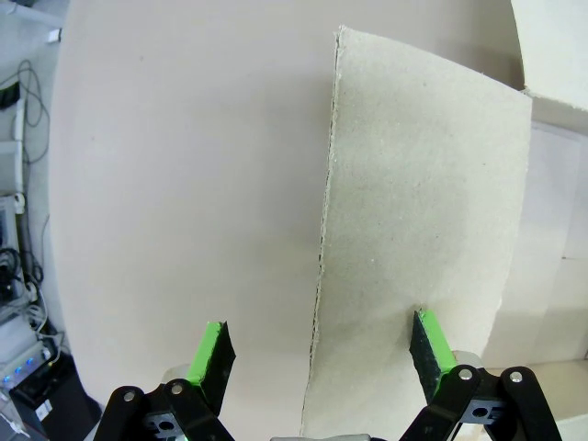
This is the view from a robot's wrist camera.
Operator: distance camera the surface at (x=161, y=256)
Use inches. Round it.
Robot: 12 in.
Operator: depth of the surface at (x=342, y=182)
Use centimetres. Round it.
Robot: 13 cm.
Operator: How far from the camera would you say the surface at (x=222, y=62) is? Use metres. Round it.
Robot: 0.26 m.
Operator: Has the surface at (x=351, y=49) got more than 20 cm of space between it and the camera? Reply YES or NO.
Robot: NO.
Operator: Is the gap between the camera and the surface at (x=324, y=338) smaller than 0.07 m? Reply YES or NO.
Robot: NO.
